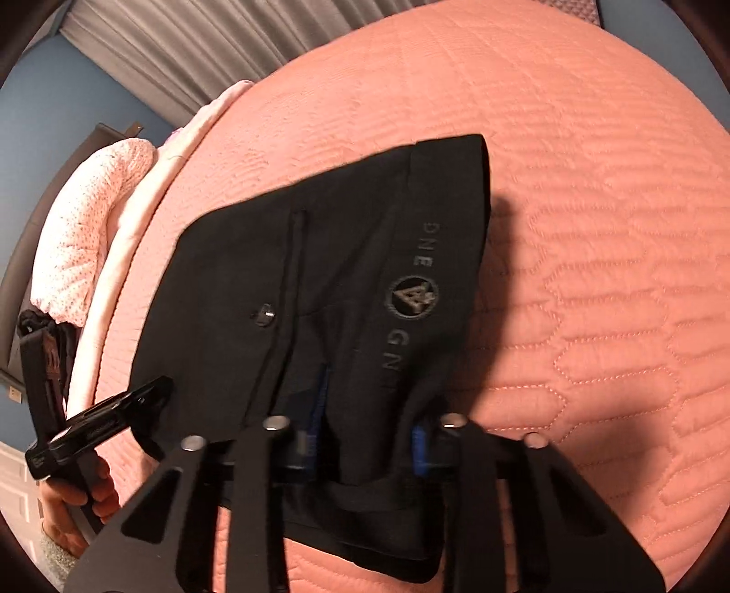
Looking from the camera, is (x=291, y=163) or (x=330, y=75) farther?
(x=330, y=75)

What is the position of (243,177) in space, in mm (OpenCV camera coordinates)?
(-159, -152, 309)

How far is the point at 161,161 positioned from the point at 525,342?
1164 mm

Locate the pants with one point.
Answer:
(319, 283)

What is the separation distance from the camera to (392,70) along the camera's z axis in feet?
0.897

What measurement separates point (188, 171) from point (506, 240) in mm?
740

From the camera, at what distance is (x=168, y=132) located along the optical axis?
4.724 feet

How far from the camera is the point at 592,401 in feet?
0.290

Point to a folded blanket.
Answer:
[91, 237]

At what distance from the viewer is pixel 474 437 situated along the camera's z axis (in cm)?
7.2

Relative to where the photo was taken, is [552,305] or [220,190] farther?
[220,190]

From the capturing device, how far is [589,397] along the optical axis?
9.0 centimetres

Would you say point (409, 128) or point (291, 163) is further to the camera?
point (291, 163)

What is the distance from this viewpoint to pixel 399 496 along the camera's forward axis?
85 millimetres

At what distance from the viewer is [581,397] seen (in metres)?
0.092

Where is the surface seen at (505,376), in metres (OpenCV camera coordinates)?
(0.062, 0.036, 0.114)

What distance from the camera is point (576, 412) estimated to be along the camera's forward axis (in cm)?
9.1

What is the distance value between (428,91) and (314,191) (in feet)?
0.526
